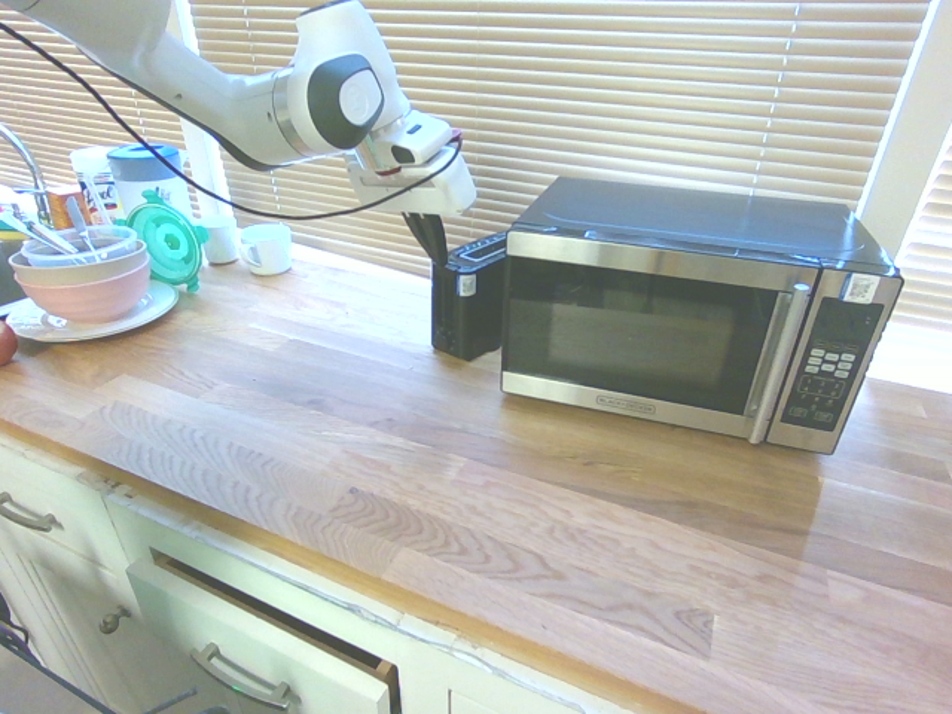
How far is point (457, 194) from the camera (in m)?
0.693
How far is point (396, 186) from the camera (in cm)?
75.2
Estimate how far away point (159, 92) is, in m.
0.541
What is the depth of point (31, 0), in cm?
39.1
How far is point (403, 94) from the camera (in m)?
0.679
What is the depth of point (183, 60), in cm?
55.2
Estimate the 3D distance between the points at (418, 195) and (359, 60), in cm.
18.0
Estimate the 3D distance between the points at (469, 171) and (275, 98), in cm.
22.7
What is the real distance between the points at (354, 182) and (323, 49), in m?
0.230
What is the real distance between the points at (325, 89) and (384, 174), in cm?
16.8
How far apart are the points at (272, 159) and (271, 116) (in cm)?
5.8
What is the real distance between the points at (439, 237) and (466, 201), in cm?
10.6
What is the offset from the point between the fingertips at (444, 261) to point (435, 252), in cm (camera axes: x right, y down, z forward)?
-1.1, -0.9, -2.3
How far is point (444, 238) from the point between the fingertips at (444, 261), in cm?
4.2
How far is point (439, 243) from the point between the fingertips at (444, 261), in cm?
4.3
